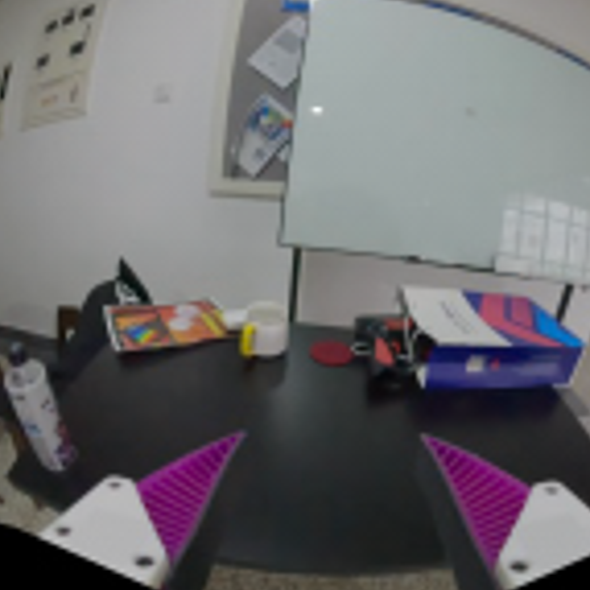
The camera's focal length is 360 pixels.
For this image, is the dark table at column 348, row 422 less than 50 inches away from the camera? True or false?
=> True.
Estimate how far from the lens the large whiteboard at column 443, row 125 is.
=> 95.4 centimetres.
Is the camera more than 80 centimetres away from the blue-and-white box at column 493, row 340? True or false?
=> False.
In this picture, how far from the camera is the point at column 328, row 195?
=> 104.1 centimetres.
